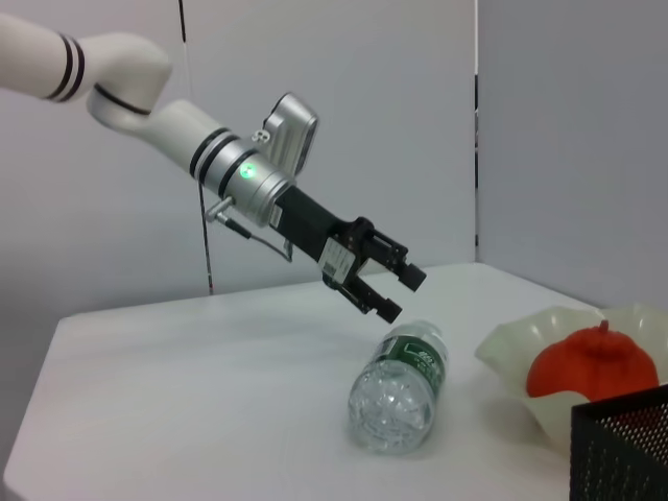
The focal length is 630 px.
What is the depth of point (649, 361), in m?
0.445
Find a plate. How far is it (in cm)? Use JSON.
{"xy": [510, 354], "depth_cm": 48.7}
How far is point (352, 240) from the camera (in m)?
0.511
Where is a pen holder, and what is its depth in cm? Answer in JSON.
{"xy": [620, 449], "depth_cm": 24.0}
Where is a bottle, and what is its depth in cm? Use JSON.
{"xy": [401, 386], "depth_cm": 43.0}
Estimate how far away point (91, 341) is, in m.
0.696
